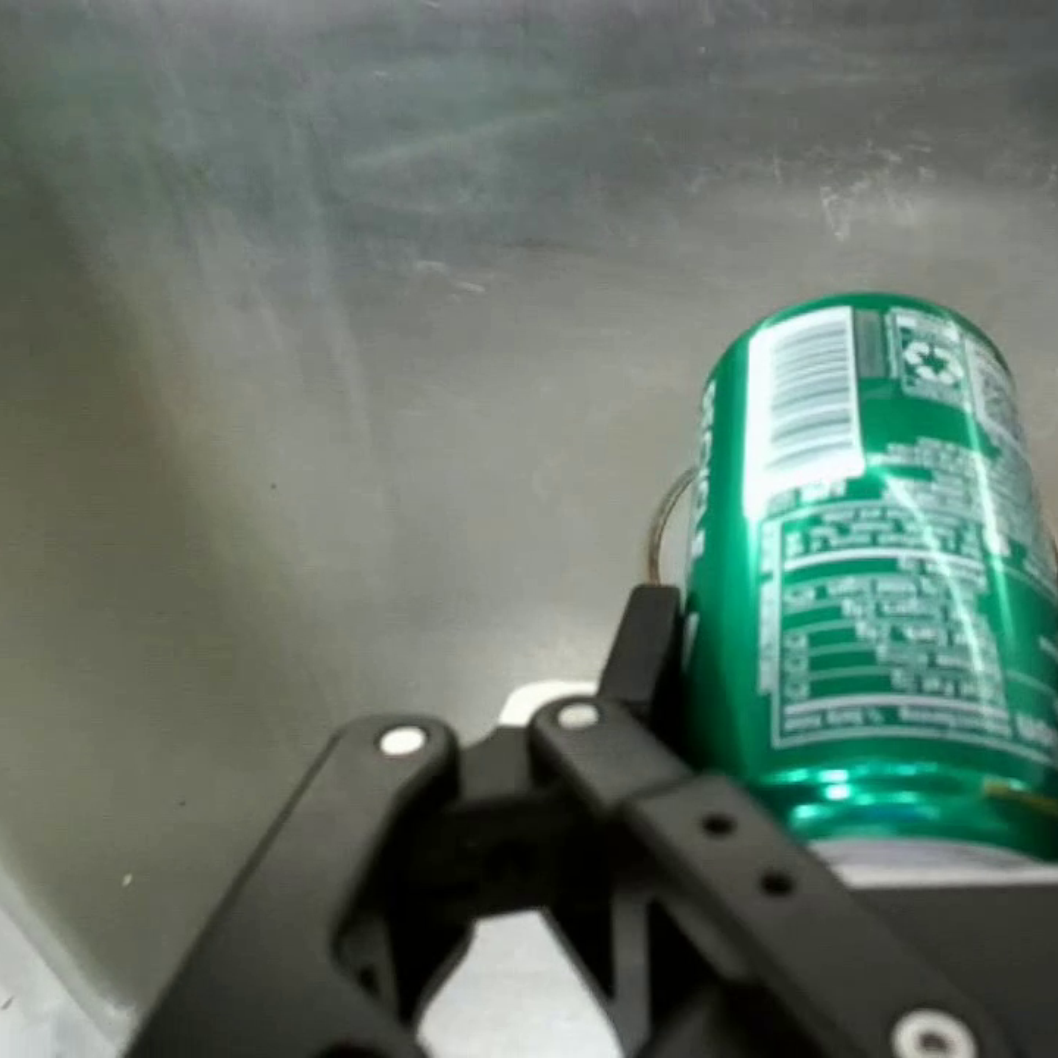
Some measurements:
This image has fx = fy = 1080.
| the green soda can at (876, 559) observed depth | 14 centimeters |
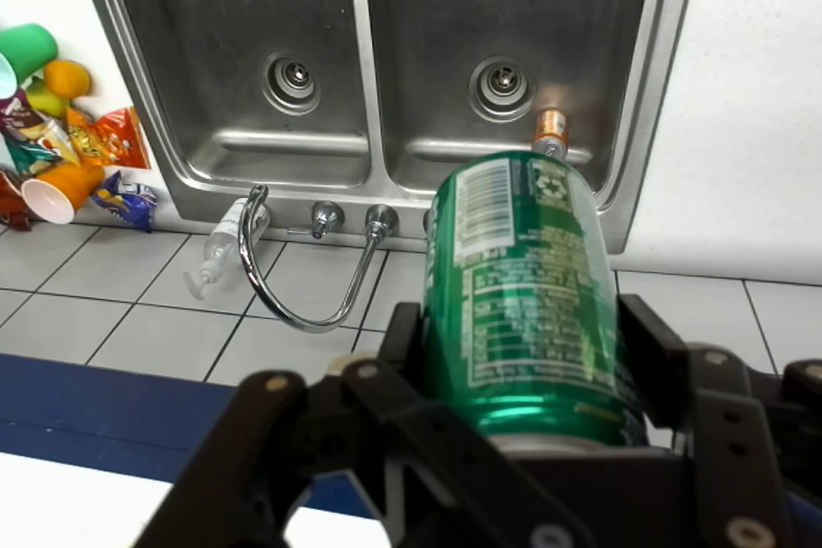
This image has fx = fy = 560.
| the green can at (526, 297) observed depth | 14 centimeters |
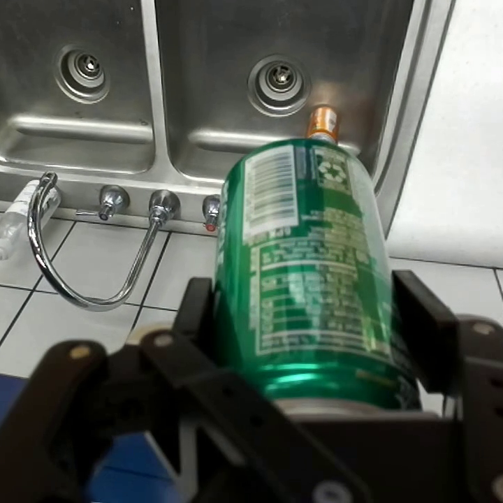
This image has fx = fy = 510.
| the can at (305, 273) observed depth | 14 centimeters |
